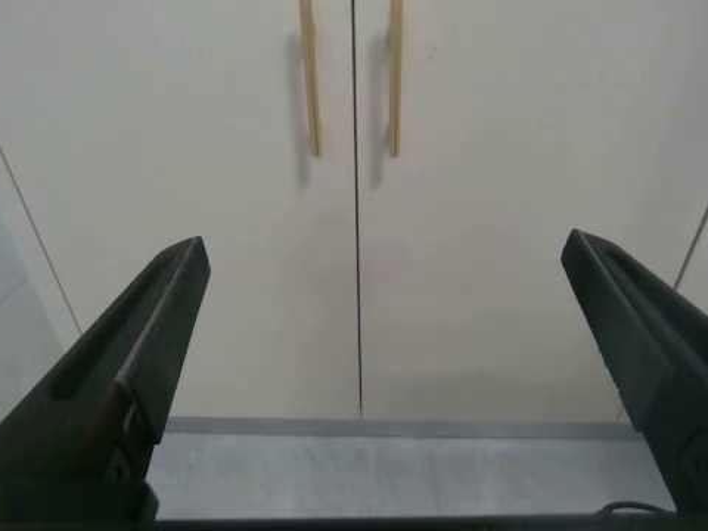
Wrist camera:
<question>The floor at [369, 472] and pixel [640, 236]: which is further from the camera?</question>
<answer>floor at [369, 472]</answer>
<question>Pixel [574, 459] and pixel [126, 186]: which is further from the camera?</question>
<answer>pixel [574, 459]</answer>
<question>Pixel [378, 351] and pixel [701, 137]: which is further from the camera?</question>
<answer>pixel [378, 351]</answer>
